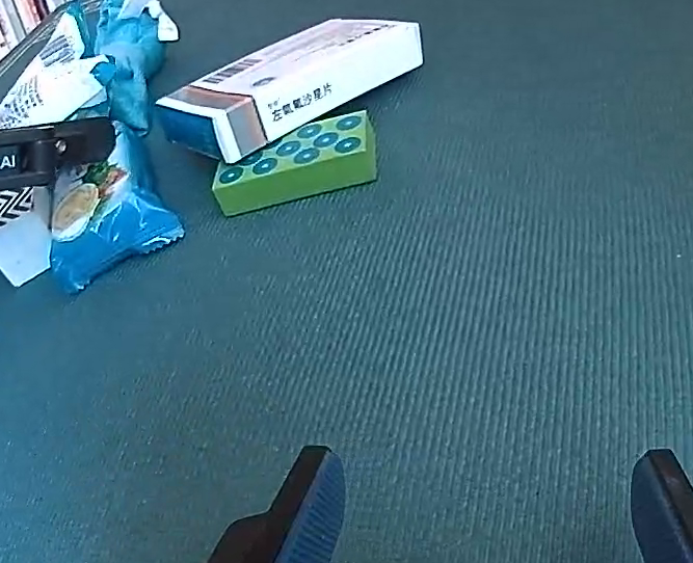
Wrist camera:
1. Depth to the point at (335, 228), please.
221 mm
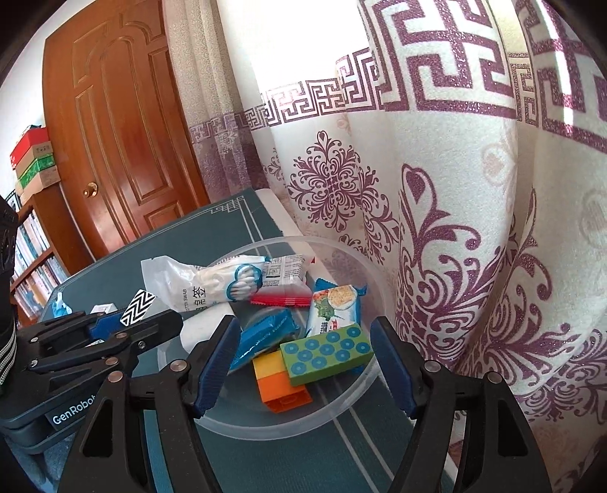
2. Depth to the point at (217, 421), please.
121 mm
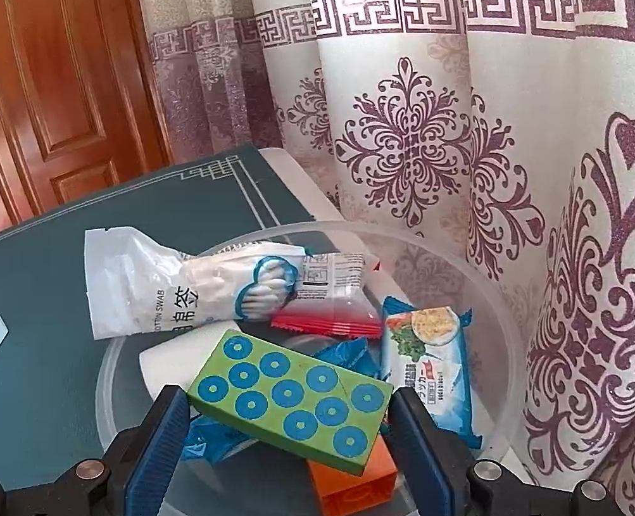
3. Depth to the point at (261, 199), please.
414 mm
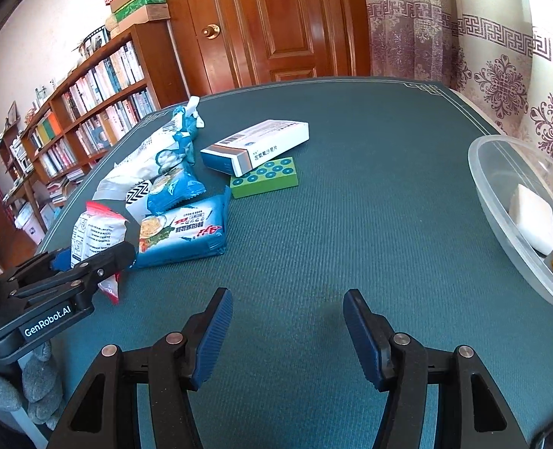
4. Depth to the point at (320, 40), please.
721 mm
